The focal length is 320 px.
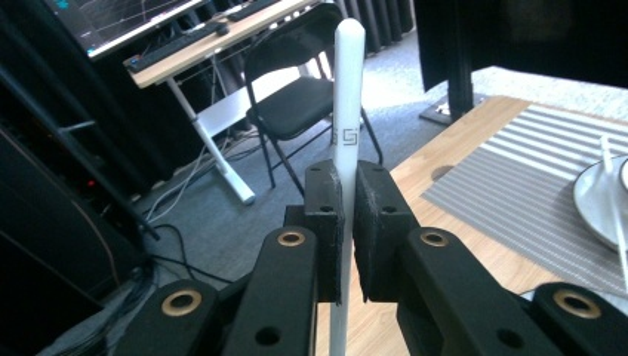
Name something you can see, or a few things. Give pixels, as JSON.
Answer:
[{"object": "chopstick", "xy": [348, 111]}]

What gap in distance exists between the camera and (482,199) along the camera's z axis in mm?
478

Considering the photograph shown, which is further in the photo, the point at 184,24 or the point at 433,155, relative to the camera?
the point at 184,24

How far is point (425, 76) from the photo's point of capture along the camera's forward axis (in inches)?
60.08

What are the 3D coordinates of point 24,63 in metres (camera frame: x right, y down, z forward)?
(-1.300, -0.519, 1.434)

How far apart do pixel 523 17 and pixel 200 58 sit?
129.5 cm

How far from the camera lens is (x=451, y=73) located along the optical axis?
149.8 cm

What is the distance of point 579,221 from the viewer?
1.331 ft

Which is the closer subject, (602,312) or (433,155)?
(602,312)

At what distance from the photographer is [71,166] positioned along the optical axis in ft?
4.420

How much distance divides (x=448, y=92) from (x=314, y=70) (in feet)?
2.579

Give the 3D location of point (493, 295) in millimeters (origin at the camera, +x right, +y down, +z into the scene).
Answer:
(31, 21, 56)

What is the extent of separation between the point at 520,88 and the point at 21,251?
7.083 feet

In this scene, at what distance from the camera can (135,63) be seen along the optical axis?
129.7 centimetres

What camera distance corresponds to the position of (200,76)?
1821 millimetres

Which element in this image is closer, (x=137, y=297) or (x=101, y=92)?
(x=137, y=297)

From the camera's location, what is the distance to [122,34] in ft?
4.830

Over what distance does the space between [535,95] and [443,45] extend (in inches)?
20.12
